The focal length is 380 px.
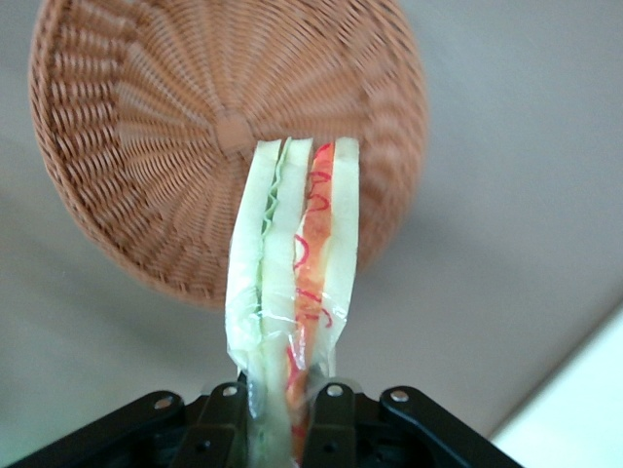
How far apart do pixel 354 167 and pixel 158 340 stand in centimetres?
35.2

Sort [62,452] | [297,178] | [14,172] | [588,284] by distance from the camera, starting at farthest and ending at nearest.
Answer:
[14,172] > [588,284] > [297,178] > [62,452]

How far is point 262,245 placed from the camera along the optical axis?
0.403ft

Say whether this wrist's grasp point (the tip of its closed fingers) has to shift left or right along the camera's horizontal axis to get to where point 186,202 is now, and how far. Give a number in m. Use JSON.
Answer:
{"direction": "left", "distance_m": 0.102}

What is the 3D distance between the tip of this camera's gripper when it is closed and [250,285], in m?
0.06

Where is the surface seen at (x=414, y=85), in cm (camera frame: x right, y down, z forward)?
(6.6, -10.1, 24.8)

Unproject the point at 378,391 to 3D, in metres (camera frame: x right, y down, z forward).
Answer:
(0.067, 0.159, 0.393)

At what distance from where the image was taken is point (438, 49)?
28.3 cm

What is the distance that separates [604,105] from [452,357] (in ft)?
0.81

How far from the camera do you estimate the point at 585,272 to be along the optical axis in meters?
0.32

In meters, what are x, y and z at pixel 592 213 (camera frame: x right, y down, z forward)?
(0.228, -0.021, 0.307)

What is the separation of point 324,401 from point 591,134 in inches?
11.98

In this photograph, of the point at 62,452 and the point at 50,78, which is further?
the point at 50,78

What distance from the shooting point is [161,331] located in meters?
0.40

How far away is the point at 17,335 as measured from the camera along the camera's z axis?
0.43 metres

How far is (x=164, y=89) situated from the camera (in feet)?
1.01

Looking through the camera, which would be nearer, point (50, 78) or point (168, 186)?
point (50, 78)

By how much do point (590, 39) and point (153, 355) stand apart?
48.6 cm

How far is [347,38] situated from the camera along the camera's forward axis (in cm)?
27.5

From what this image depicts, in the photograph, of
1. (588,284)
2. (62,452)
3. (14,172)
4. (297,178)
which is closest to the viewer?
(62,452)

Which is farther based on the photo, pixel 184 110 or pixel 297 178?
pixel 184 110

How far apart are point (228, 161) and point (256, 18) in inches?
4.39

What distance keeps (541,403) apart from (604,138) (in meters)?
0.25

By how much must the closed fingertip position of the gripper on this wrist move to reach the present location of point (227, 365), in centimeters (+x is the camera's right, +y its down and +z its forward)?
(-8.2, 8.4, 24.4)

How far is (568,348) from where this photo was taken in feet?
1.15

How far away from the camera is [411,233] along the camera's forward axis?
13.10 inches

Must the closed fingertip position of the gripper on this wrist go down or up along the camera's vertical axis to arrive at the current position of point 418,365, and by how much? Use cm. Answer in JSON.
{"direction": "down", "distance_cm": 7.3}
